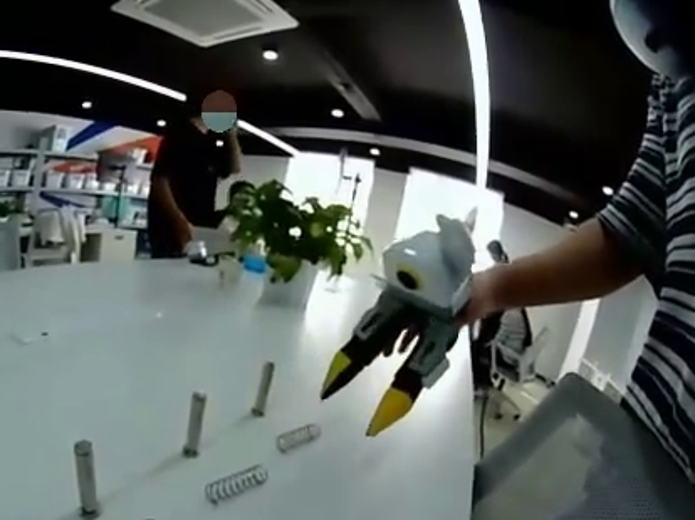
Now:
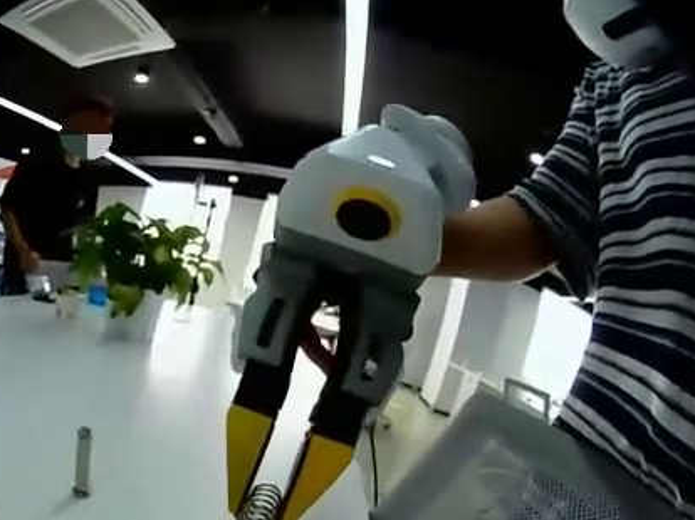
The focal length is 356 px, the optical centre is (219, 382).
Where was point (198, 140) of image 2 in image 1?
[336, 112]
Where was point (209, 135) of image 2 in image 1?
[346, 108]
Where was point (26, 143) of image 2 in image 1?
[161, 116]
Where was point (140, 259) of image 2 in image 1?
[296, 231]
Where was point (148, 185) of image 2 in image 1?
[290, 155]
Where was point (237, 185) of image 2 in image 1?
[379, 158]
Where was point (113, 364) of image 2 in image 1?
[274, 323]
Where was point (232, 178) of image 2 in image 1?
[374, 151]
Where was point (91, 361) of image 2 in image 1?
[254, 319]
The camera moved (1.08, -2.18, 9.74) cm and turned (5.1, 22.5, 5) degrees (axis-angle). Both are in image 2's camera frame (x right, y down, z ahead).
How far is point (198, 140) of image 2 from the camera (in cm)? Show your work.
Same point in image 1: (336, 112)
Lens distortion: too large to triangulate
Depth: about 361.5 cm
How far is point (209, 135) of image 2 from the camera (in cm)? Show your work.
Same point in image 1: (346, 108)
Lens distortion: too large to triangulate
Depth: about 357.7 cm
